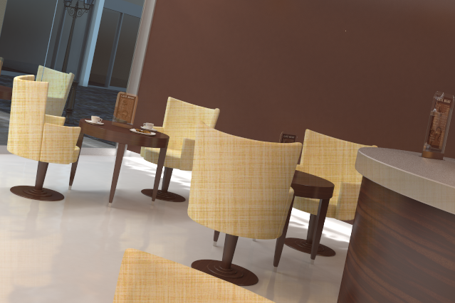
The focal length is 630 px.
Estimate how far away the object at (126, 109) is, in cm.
609.4
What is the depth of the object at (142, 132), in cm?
590.6
